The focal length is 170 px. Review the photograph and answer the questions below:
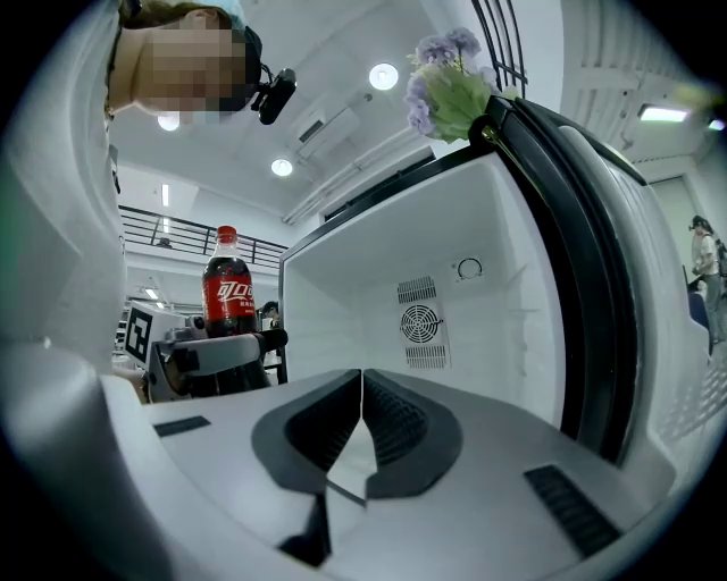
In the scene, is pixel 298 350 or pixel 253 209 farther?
pixel 253 209

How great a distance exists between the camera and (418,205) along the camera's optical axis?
7.77 inches

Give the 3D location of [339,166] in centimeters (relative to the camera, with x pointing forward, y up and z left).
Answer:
(363.6, 290.0, 61.3)

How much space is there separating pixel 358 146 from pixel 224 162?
306.4cm

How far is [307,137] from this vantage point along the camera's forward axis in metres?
2.691

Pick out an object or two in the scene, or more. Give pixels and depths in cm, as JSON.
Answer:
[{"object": "open fridge", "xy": [454, 296], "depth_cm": 32.2}]

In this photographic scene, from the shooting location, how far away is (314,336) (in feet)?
1.135

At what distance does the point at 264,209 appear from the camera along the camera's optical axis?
4.270 metres

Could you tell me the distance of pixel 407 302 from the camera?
386 millimetres

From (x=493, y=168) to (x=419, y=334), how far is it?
1.058 ft

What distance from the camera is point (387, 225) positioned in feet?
0.771

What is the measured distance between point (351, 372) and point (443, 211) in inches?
8.61

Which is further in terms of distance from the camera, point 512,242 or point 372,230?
point 372,230

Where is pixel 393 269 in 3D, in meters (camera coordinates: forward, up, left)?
(0.411, 0.040, -0.071)

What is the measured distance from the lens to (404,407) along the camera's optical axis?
0.221 ft

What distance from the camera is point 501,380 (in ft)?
0.811

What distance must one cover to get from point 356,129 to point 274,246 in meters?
3.587

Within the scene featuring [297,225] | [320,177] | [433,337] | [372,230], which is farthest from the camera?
[297,225]
